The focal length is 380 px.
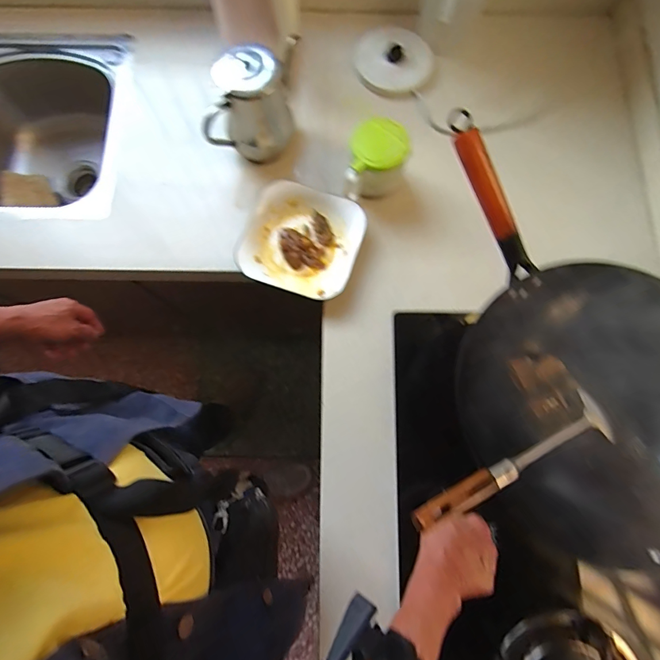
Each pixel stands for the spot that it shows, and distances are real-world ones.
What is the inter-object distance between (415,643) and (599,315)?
43.3 centimetres

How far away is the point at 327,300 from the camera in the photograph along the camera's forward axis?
63.1 centimetres

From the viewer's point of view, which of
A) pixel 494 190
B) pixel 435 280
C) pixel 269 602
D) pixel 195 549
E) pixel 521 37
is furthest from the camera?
pixel 521 37

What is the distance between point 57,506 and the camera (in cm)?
25.4

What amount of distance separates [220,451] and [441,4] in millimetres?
1332

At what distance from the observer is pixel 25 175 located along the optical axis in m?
0.839

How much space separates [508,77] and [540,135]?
0.131 meters

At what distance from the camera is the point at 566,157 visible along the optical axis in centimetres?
70.4

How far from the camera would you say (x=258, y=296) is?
1.317 m

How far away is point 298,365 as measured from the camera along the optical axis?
4.440 feet

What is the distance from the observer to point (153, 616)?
280 mm

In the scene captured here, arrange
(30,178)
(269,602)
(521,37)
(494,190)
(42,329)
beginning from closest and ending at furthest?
(269,602), (494,190), (42,329), (521,37), (30,178)

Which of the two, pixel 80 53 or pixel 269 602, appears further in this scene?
pixel 80 53

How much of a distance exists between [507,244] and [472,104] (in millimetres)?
402

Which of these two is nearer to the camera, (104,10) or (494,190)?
(494,190)

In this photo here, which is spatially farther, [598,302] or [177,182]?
[177,182]

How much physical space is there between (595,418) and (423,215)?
41.8 cm

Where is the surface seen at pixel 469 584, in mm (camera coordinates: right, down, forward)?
(165, 301, 449)

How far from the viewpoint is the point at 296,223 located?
668mm

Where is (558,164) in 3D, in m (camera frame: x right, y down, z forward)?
(0.426, -0.308, 0.706)

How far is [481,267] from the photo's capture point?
0.659 m

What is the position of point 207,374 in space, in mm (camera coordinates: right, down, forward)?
(-459, 167, 1418)

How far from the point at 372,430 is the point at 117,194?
24.55 inches
